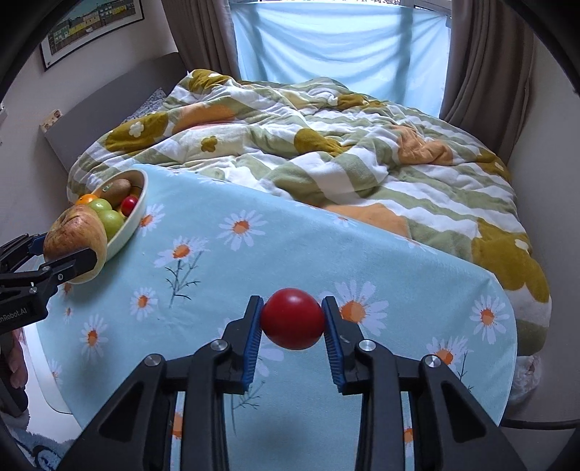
the spot at pixel (132, 359) depth (from camera): 16.4 centimeters.
range to the spot at pixel (300, 58): 100.5 centimeters.
the spot at pixel (219, 224) range from camera: 24.9 centimeters.
range the spot at pixel (200, 90) to the spot at pixel (219, 224): 96.7 centimeters.
the spot at pixel (248, 368) camera distance: 7.0 centimeters.
the spot at pixel (135, 257) observed depth: 23.5 centimeters.
